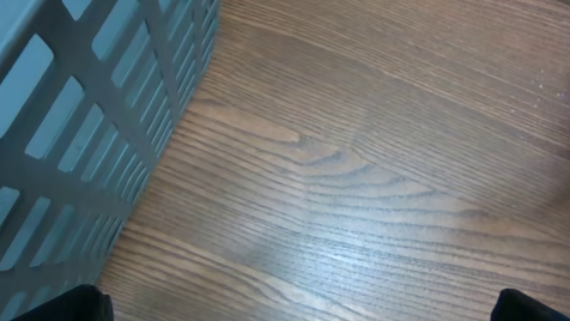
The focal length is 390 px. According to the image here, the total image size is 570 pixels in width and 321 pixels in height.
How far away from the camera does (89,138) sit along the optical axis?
0.154 m

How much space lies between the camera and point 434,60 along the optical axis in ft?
1.250

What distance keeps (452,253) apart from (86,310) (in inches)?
12.60

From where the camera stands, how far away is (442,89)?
0.375m

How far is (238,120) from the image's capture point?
1.125ft

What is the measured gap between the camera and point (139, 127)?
0.694ft

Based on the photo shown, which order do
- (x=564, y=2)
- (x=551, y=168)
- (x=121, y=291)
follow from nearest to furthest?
(x=121, y=291)
(x=551, y=168)
(x=564, y=2)

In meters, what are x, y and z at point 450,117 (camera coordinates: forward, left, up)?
(0.369, -0.158, 0.040)

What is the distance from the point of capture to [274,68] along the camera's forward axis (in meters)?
0.359

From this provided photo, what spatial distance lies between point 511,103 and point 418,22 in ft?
0.403

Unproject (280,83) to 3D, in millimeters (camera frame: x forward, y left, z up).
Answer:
(356, 4, 70)

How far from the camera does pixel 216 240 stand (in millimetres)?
316

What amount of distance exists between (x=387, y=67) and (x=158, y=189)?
237 mm

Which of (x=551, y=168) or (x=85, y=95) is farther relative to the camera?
(x=551, y=168)

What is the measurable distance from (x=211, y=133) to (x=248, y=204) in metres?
0.069

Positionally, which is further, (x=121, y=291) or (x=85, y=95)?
(x=121, y=291)

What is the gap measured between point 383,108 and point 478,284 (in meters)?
0.178

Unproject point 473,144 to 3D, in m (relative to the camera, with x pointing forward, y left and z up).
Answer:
(0.365, -0.179, 0.015)

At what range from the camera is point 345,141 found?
0.350 metres

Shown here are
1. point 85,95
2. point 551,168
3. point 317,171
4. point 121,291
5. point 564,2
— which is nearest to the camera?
point 85,95

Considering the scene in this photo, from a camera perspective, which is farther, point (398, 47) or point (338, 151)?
point (398, 47)

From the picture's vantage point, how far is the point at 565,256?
0.349 meters

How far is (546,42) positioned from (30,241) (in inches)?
18.72
